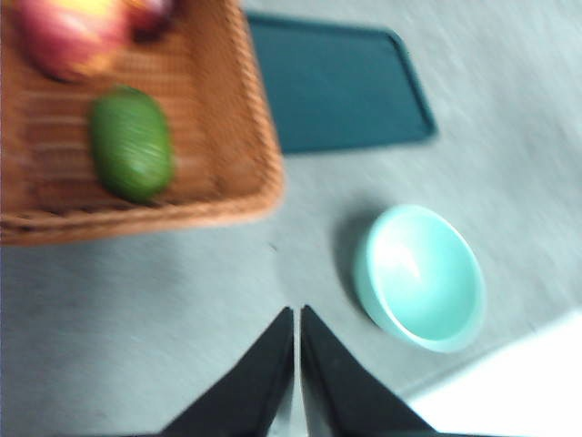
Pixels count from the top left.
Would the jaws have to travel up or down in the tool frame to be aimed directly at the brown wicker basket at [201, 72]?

up

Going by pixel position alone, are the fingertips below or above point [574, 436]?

above

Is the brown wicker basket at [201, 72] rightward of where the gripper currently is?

nope

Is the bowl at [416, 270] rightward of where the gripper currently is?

yep

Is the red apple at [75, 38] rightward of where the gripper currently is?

nope

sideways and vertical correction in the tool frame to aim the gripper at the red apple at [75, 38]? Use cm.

left 14.6 cm, up 8.7 cm

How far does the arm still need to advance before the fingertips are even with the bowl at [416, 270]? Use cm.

about 26.5 cm

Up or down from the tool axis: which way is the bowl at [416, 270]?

down

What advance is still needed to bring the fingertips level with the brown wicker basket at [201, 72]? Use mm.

about 279 mm

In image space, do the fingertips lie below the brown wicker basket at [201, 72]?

yep

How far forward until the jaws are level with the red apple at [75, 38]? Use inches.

about 7.5 in

